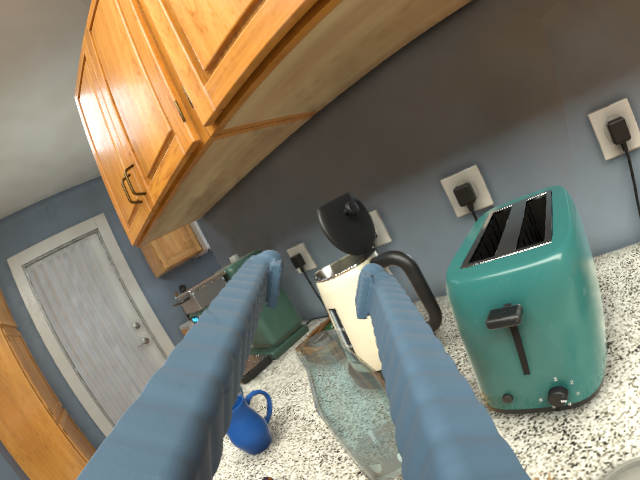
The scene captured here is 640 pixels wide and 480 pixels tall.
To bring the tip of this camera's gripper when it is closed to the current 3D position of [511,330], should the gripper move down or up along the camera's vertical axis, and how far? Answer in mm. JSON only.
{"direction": "down", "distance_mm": 45}

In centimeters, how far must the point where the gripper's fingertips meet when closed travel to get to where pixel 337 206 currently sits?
23.6

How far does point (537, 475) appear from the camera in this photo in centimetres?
20.6

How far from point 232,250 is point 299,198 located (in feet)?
1.523

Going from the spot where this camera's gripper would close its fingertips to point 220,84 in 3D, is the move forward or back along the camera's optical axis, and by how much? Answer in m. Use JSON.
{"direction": "forward", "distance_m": 0.132}

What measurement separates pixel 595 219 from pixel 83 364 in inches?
126.93

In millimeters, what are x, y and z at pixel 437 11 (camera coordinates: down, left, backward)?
(-383, -197, -429)

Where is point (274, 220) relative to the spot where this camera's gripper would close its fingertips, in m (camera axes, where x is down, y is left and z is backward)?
(-0.100, 0.139, -0.692)

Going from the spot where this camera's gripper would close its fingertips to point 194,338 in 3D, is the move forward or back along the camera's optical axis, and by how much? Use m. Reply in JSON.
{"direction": "back", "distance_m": 0.187}

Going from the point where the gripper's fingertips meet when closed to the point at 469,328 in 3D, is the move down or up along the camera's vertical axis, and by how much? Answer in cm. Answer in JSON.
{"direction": "down", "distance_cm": 5.0}

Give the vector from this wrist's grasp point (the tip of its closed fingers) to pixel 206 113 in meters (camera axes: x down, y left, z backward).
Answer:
(-0.245, 0.183, -0.179)

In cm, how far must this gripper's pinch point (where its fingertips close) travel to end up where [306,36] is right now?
30.6

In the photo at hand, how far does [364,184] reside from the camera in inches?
29.13

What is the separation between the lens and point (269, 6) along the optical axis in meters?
0.325

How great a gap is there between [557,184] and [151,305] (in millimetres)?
3078

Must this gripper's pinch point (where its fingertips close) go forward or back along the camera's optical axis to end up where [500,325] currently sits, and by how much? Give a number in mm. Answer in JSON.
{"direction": "back", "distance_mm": 55}

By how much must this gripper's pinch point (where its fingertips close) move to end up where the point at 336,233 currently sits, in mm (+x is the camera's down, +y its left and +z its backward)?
(-50, -25, -189)

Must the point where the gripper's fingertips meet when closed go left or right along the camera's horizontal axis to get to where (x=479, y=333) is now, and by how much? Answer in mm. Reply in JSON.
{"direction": "right", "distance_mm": 161}

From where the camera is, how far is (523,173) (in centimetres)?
50.7

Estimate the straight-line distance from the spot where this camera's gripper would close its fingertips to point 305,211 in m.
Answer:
0.607
